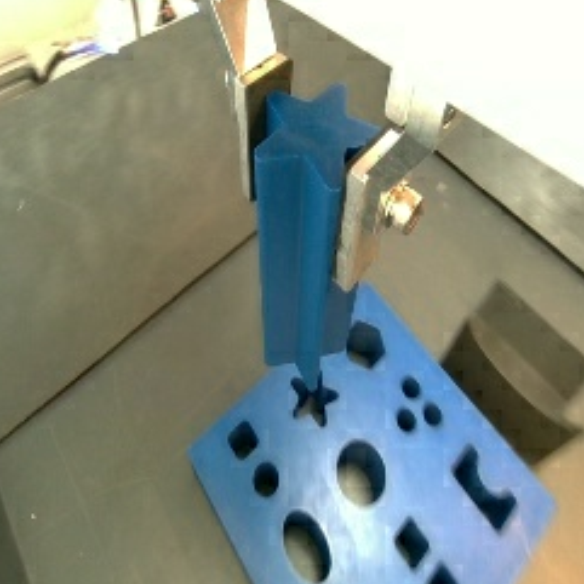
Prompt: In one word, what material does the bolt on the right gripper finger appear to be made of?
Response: Metal

Prompt: Where along the depth axis is the flat blue block seen at column 388, row 548, counting from the camera? Give it in millimeters. A rough figure will do. Format: JSON
Response: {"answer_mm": 307}

Prompt: is the point at column 182, row 355 nearer to camera compared to the point at column 88, row 531
Format: JSON
Response: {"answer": false}

Prompt: Tell me the distance between the flat blue block seen at column 388, row 548 and the point at column 39, row 105. Give it in millimeters. A rough figure will do. Format: JSON
Response: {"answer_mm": 434}

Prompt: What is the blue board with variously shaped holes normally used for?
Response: Matching and inserting shaped pegs

Prompt: distance from the point at column 236, row 565 to the point at column 304, row 527? Give it in millimeters. A rough figure will do. Format: JSON
Response: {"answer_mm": 66}

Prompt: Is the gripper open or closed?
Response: The gripper is closed around a blue star-shaped piece.

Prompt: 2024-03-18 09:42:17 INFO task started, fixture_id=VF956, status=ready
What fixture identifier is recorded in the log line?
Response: VF956

